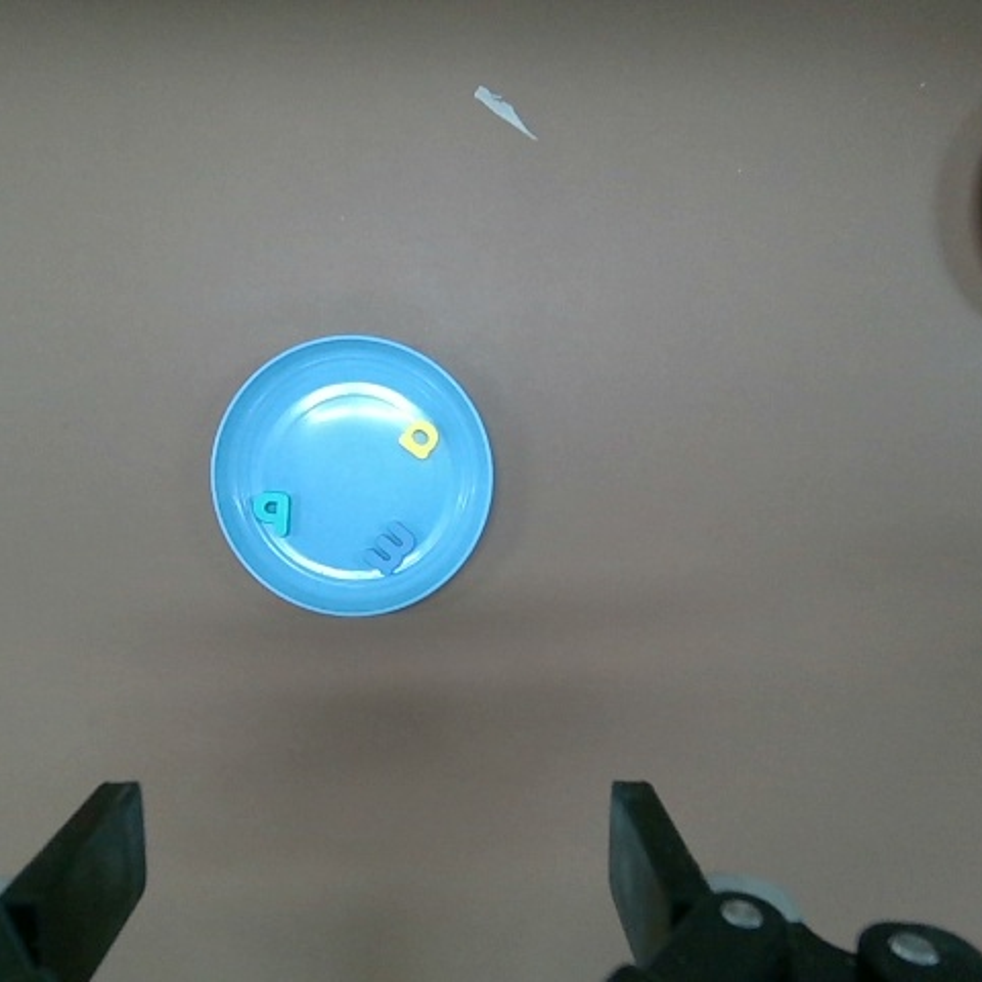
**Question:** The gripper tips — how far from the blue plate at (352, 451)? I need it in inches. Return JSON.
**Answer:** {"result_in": 16.7}

